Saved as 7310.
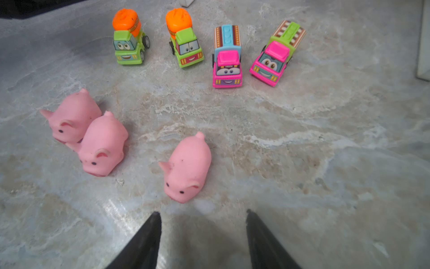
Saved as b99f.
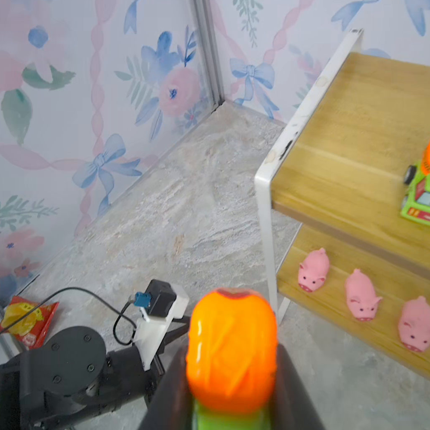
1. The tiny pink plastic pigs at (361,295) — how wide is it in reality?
~1.3 inches
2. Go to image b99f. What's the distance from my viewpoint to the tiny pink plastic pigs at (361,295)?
~11.9 inches
